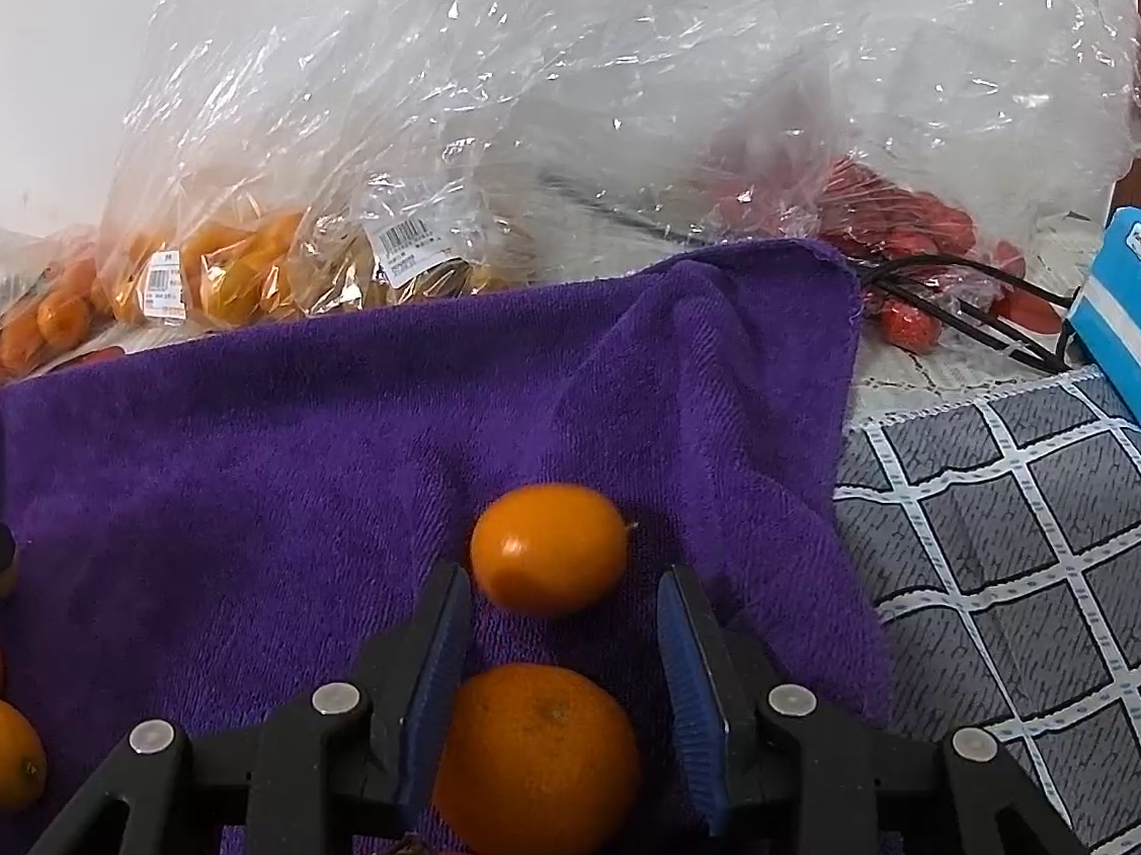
please estimate depth for the purple towel at (268, 445)
Answer in m.
Answer: Seen from the camera, the purple towel at (268, 445) lies at a depth of 0.207 m.
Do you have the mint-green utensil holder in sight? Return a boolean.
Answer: False
Locate a mandarin with one point.
Answer: (537, 764)
